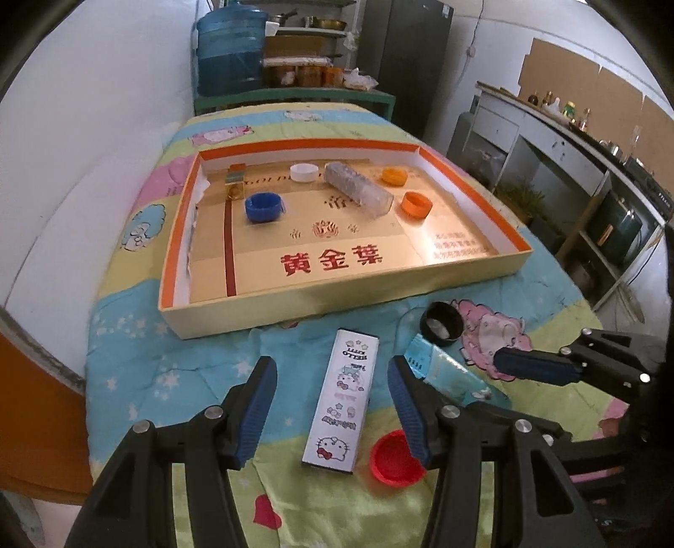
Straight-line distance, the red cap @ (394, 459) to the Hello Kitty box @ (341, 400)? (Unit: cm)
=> 4.3 centimetres.
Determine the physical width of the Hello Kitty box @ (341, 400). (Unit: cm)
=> 2.4 centimetres.
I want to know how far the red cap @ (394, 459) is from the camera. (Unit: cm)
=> 11.0 centimetres.
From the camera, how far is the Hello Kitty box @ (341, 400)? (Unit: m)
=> 0.121 metres.
